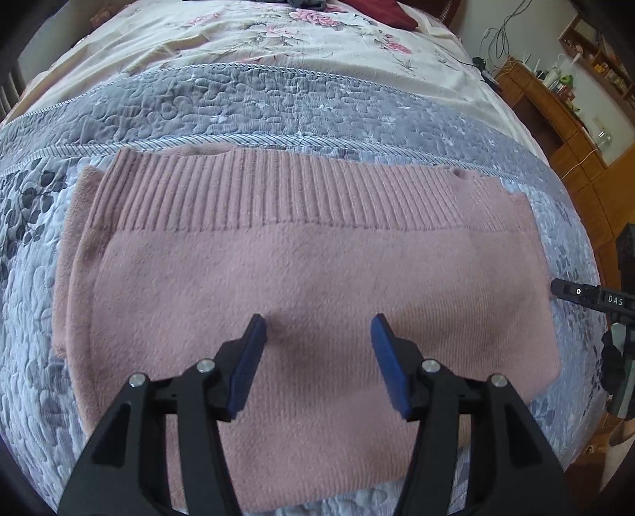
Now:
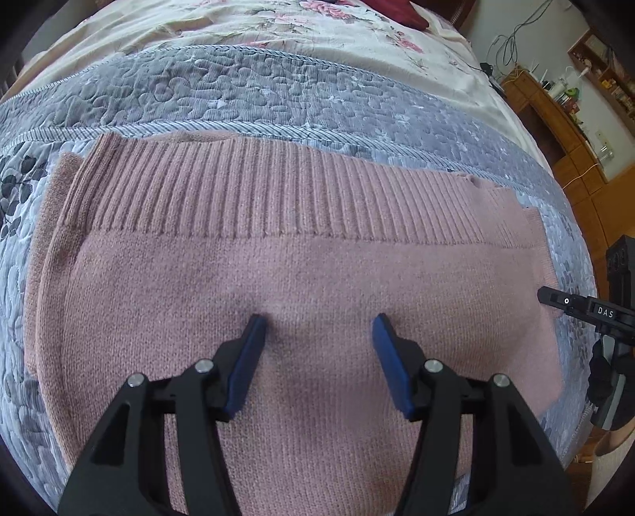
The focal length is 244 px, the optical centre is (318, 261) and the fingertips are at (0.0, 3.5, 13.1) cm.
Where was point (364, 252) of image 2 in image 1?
[349, 236]
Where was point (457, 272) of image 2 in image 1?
[437, 253]
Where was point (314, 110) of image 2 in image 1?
[305, 119]
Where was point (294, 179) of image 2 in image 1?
[287, 179]
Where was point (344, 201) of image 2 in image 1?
[330, 195]
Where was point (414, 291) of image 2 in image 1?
[395, 269]
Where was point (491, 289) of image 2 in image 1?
[472, 268]
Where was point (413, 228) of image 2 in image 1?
[393, 216]
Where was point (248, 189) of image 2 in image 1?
[248, 190]
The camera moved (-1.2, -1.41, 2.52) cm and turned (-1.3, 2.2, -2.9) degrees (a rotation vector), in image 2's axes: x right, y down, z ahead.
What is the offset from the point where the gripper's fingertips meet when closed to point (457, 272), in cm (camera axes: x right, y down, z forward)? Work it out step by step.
In image 1: (437, 253)
Lens distortion: too large to triangulate
Estimated depth ≈ 15.5 cm
Right of the camera ≈ 10.0 cm
Down from the camera ≈ 0.8 cm
Offset = (right, down, depth) − fingertips = (10.0, 0.8, 15.5) − (0.0, 3.5, 13.1) = (10.0, -2.7, 2.4) cm
Between the fingers? no
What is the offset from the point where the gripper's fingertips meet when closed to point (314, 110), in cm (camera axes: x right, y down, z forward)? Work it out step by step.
In image 1: (305, 119)
Lens distortion: significant, but it mostly cancels in the depth
Without the rotation = (305, 119) rotated by (1.3, -2.2, 2.9) degrees = (303, 110)
Parallax in x = 303 − 314 = -11 px
Pixels from centre = 303 − 318 = -15 px
Depth = (focal length × move right − pixels from centre × move ahead) / parallax = (244 × (-1.2) − (-15) × 2.52) / (-11) = (-292.8 − (-37.8)) / (-11) = -255 / (-11) = 23.2 cm
Right of the camera ≈ -0.5 cm
Down from the camera ≈ -16.7 cm
Offset = (right, down, depth) − fingertips = (-0.5, -16.7, 23.2) − (0.0, 3.5, 13.1) = (-0.5, -20.2, 10.1) cm
Between the fingers? no
